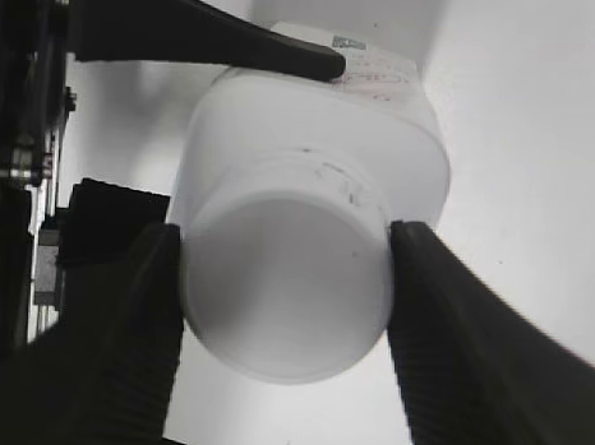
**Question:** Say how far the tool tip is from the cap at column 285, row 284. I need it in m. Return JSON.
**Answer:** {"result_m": 0.018}

